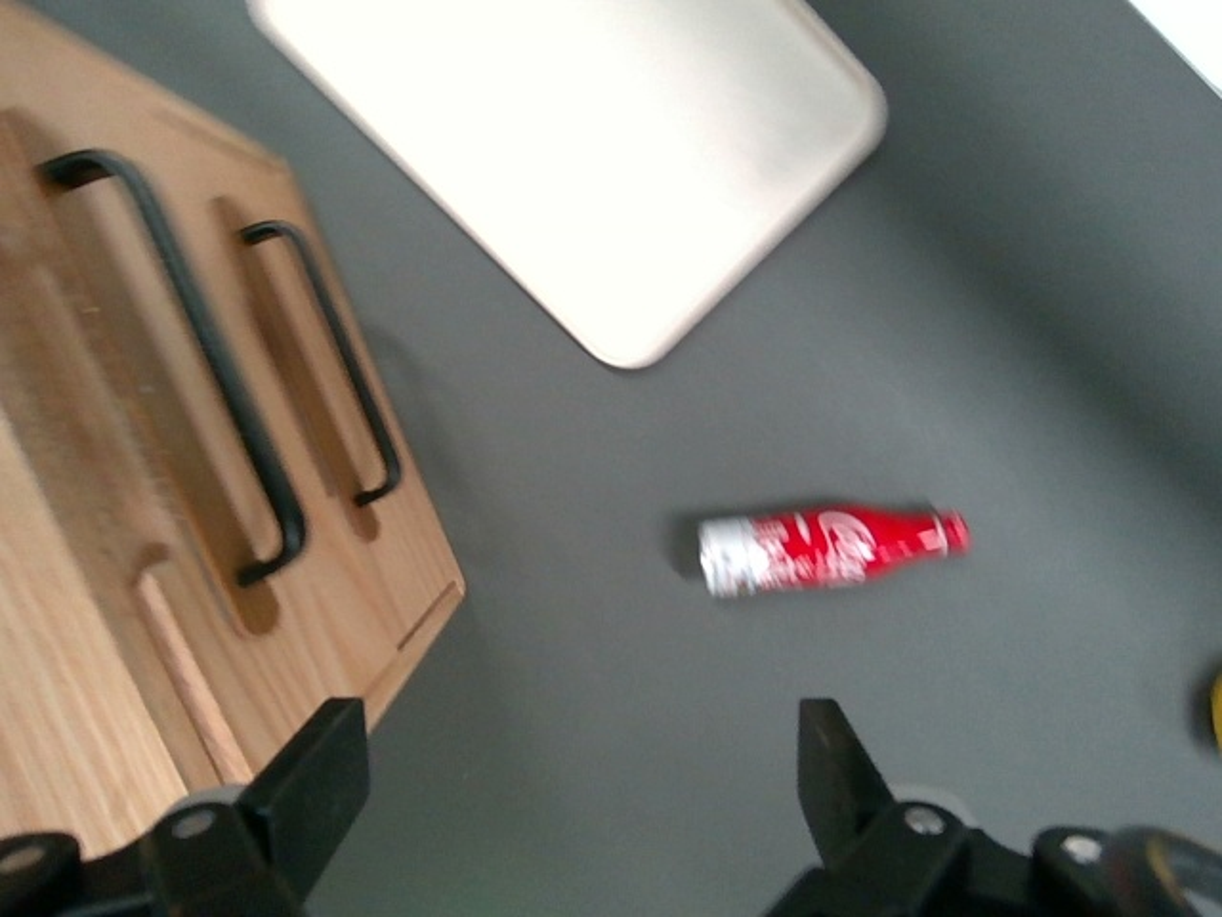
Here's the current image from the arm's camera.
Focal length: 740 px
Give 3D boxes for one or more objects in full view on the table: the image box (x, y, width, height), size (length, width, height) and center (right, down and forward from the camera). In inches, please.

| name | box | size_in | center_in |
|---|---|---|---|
| red coca-cola bottle | [699, 504, 271, 94] | [7.6, 2.0, 1.6] | [6.4, 2.4, 20.8] |

